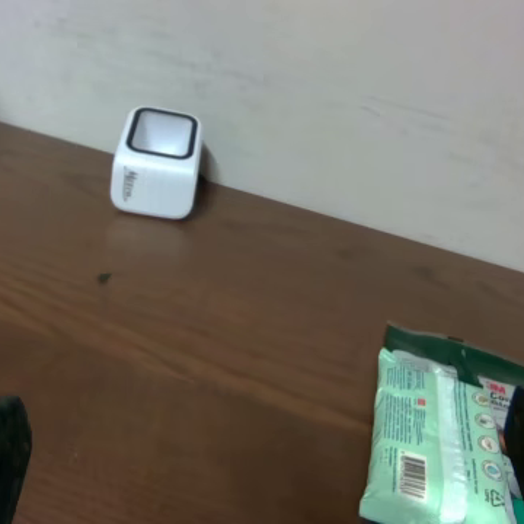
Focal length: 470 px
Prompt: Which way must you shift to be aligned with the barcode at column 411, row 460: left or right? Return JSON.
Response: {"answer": "right"}

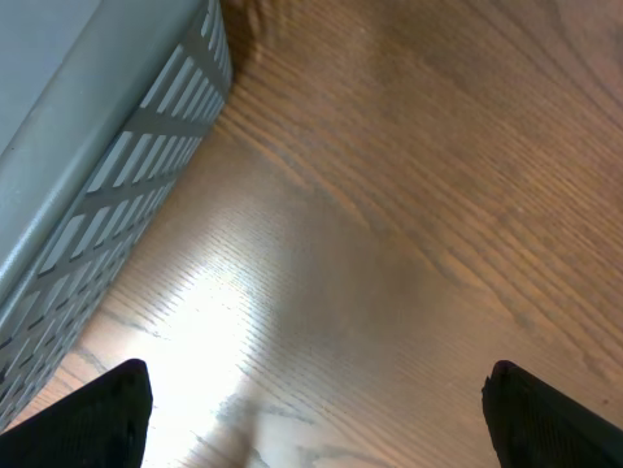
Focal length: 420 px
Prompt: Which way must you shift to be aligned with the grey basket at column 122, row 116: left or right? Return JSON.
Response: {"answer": "left"}

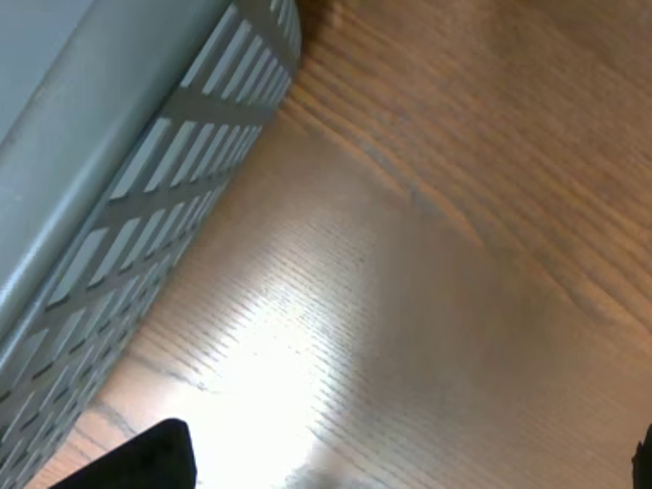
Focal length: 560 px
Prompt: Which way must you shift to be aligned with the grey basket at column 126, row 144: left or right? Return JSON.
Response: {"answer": "left"}

